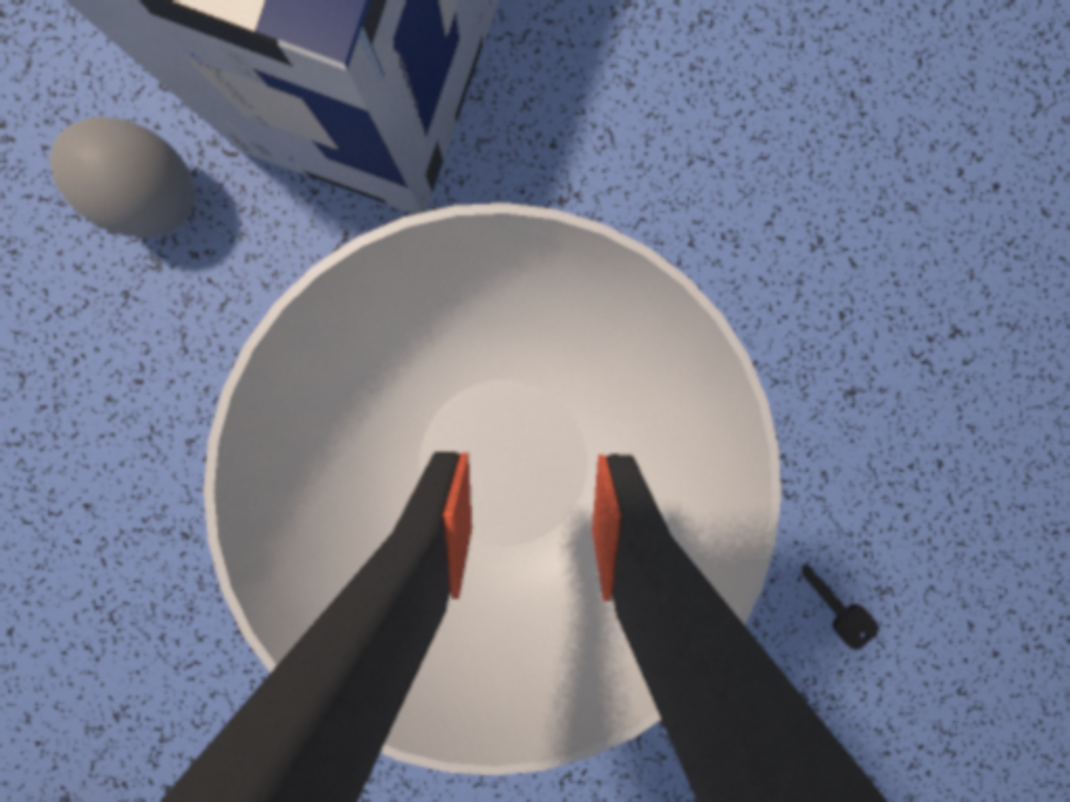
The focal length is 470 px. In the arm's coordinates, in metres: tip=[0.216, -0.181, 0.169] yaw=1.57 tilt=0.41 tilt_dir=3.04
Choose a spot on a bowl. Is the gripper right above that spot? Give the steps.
Bowl: at (533, 408)
Going straight down, the gripper lands at: (523, 444)
Gap right in the image ≈ 0.004 m
Gap up in the image ≈ 0.016 m
Image right, in the arm's axes = (cos(yaw), sin(yaw)) = (cos(1.57), sin(1.57)) = (0.001, 1.000)
Image up, in the arm's axes = (-sin(yaw), cos(yaw)) = (-1.000, 0.001)
Move = gap right · image right + gap up · image up = 0.004 · (0.001, 1.000) + 0.016 · (-1.000, 0.001) = (-0.016, 0.004) m
Goal = tip + move = (0.216, -0.181) + (-0.016, 0.004) = (0.200, -0.177) m
Length of the move = √((-0.016)² + 0.004²) = 0.016 m
Lined up (within 0.02 m)? 0.016 < 0.02, so yes
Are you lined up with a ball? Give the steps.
Ball: at (122, 176)
Going straight down, the gripper lands at: (523, 444)
Gap right in the image ≈ -0.145 m
Gap up in the image ≈ 0.099 m
Image right, in the arm's axes = (cos(yaw), sin(yaw)) = (cos(1.57), sin(1.57)) = (0.001, 1.000)
Image up, in the arm's axes = (-sin(yaw), cos(yaw)) = (-1.000, 0.001)
Move = gap right · image right + gap up · image up = -0.145 · (0.001, 1.000) + 0.099 · (-1.000, 0.001) = (-0.099, -0.145) m
Goal = tip + move = (0.216, -0.181) + (-0.099, -0.145) = (0.117, -0.326) m
Length of the move = √((-0.099)² + (-0.145)²) = 0.176 m
Lined up (within 0.02 m)? 0.176 ≥ 0.02, so no
